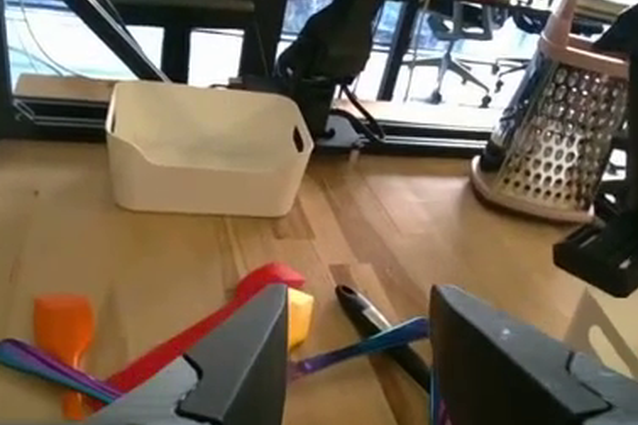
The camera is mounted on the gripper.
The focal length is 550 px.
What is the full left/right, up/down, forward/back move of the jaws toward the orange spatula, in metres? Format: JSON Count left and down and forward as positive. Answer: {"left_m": 0.199, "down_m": 0.156, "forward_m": 0.254}
